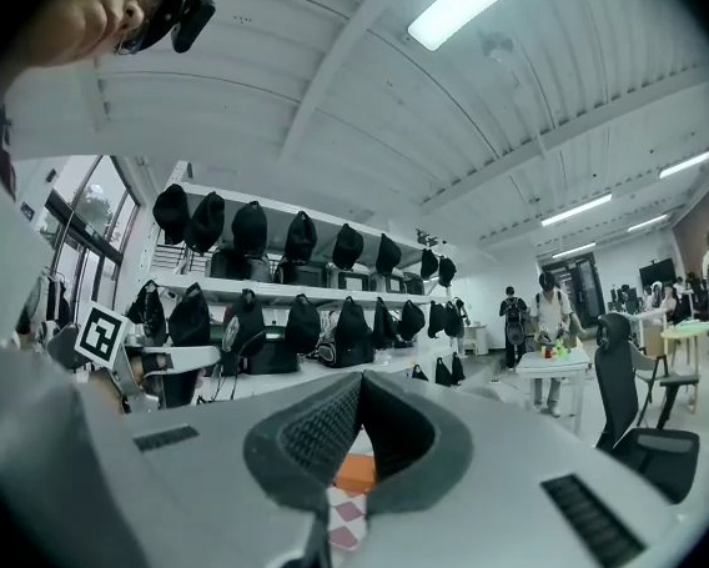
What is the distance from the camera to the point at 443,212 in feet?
8.531

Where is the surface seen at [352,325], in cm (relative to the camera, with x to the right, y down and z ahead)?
(-0.9, 18.7, 84.3)

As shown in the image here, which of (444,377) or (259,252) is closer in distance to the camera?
(259,252)

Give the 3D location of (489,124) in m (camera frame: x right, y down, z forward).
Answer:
(1.218, -1.454, 1.149)

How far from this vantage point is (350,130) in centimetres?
138.9

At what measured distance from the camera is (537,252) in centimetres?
305.8

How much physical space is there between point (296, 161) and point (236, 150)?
0.616 meters

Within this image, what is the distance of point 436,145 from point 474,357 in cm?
424.6

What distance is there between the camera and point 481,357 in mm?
3541

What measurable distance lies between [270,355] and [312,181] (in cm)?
189.7

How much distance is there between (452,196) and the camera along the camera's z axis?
2030 mm

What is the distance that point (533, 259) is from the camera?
123.36 inches

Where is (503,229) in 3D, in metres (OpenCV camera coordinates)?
(2.878, -1.058, 2.965)

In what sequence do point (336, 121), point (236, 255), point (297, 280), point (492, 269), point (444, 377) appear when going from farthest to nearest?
point (492, 269)
point (336, 121)
point (444, 377)
point (297, 280)
point (236, 255)

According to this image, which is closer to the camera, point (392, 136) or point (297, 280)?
point (297, 280)

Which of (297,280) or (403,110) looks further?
(403,110)

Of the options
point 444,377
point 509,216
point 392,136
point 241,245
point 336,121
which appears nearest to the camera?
point 241,245

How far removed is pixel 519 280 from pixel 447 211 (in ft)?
8.640

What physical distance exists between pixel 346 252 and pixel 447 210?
234.0 centimetres

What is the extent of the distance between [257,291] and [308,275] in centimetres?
35.8

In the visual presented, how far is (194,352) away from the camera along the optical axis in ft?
0.650

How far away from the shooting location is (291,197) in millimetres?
2238

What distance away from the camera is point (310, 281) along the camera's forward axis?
104.6cm
